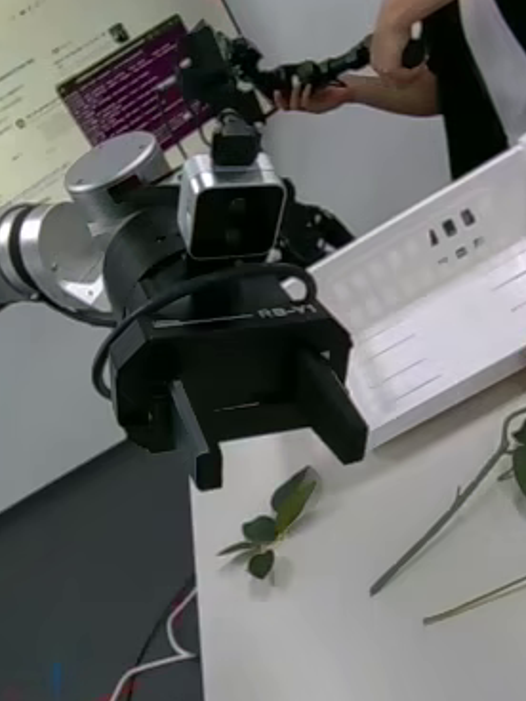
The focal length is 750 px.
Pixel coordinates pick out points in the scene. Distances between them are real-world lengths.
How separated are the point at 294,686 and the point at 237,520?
24.3cm

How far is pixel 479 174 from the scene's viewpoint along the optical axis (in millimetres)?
894

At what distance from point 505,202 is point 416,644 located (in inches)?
22.46

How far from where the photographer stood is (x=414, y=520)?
64.9cm

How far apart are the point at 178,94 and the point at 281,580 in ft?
5.794

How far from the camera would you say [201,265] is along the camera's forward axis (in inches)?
14.27

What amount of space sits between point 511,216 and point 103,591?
1.685 metres

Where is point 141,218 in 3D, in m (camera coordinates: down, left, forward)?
(-0.070, 0.065, 0.415)

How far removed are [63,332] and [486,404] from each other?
2079 millimetres

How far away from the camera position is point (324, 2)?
233.7cm

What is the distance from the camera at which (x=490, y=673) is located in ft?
1.604

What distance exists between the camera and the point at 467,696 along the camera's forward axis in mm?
484

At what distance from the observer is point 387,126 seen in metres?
2.519

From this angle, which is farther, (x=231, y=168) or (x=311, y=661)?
(x=311, y=661)

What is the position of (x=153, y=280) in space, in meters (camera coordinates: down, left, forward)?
(-0.033, 0.053, 0.370)

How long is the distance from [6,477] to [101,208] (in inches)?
103.35

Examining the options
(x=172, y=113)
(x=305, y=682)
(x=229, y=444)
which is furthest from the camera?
(x=172, y=113)

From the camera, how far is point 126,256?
39.6cm

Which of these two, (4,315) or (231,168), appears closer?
(231,168)

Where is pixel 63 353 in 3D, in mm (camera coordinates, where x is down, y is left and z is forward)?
(15, 688, 2638)

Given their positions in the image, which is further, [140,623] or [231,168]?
[140,623]

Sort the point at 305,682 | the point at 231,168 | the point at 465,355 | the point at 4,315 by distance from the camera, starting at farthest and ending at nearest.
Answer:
the point at 4,315 > the point at 465,355 > the point at 305,682 > the point at 231,168

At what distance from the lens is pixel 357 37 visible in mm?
2390
